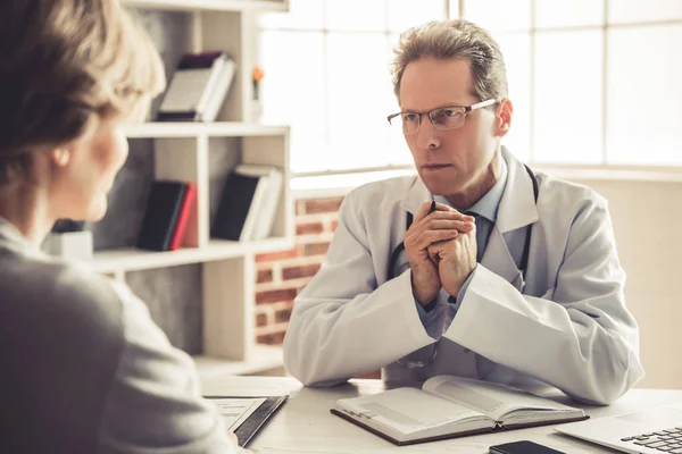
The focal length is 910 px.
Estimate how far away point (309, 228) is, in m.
3.599
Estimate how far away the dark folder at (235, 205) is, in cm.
313.5
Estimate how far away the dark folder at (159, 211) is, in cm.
294.7
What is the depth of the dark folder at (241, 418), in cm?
152.6
